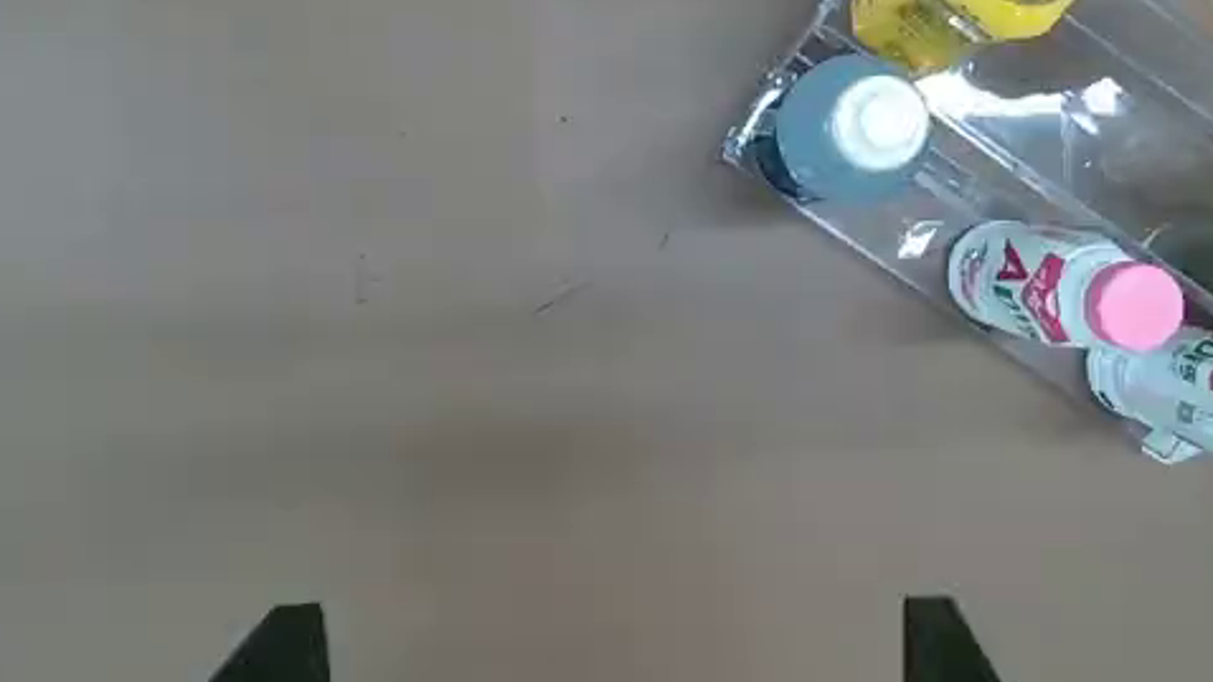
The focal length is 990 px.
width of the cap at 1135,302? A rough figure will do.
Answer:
Close to 4 cm.
